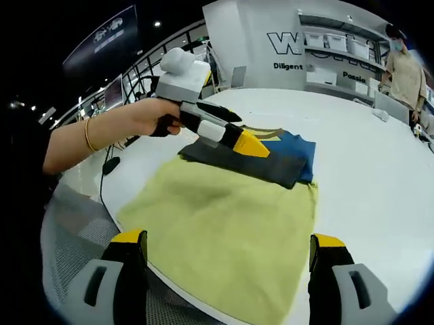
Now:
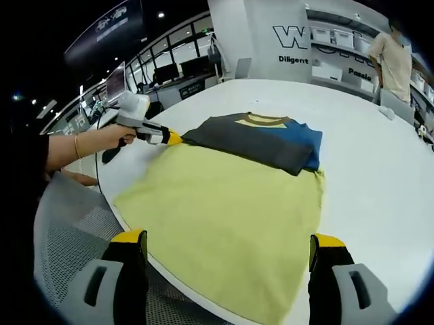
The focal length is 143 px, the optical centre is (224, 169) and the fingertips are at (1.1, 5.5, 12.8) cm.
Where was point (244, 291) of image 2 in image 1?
[242, 296]
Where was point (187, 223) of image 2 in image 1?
[187, 235]
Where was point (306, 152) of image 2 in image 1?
[300, 164]
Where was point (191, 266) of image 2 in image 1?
[191, 274]
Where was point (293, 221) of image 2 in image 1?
[288, 232]
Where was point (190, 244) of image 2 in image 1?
[190, 255]
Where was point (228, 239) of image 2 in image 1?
[226, 249]
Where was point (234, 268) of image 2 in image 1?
[232, 275]
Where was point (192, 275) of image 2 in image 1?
[192, 282]
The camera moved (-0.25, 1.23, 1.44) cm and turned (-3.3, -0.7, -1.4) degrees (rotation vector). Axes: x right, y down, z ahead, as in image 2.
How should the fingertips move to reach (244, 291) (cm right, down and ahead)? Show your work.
In image 1: (242, 296)
Lens distortion: too large to triangulate
Depth by eye ~ 11.4 cm
Right of the camera ~ 2.1 cm
Down from the camera ~ 13.4 cm
Offset = (right, down, depth) - fingertips = (2.1, 13.4, 11.4) - (1.1, 5.5, 12.8) = (1.0, 7.9, -1.4) cm
Between the fingers? no
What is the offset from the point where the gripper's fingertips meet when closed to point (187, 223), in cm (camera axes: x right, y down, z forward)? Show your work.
In image 1: (187, 235)
Lens distortion: small
Corrected for the turn = (187, 235) rotated by (3.3, 0.7, 1.4) degrees = (188, 224)
Disparity in x = 188 - 187 = 1 px, too small to triangulate
Depth by eye ~ 19.4 cm
Right of the camera ~ -5.5 cm
Down from the camera ~ 7.8 cm
Offset = (right, down, depth) - fingertips = (-5.5, 7.8, 19.4) - (1.1, 5.5, 12.8) = (-6.6, 2.3, 6.6) cm
Between the fingers? no
